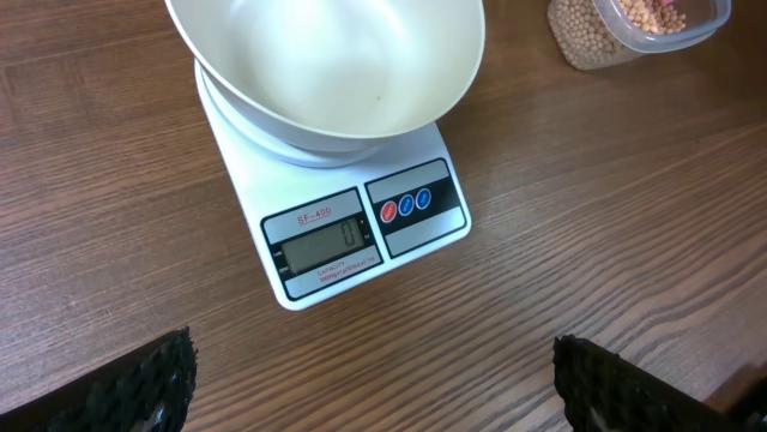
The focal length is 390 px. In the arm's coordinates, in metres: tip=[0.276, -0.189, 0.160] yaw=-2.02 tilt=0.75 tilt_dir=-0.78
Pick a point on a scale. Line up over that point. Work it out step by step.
Scale: pixel (350, 211)
Where the gripper would land: (305, 327)
Gap right in the picture ≈ 0.022 m
Gap up in the picture ≈ 0.076 m
Picture right, in the arm's axes = (cos(yaw), sin(yaw)) = (cos(-2.02), sin(-2.02)) = (-0.434, -0.901)
Picture up, in the arm's axes = (-sin(yaw), cos(yaw)) = (0.901, -0.434)
Move = gap right × picture right + gap up × picture up = 0.022 × (-0.434, -0.901) + 0.076 × (0.901, -0.434) = (0.059, -0.053) m
Target = tip + move = (0.276, -0.189) + (0.059, -0.053) = (0.335, -0.242) m
Distance to move = √(0.059² + (-0.053)²) = 0.079 m
Lined up already (within 0.02 m)? 0.079 ≥ 0.02, so no
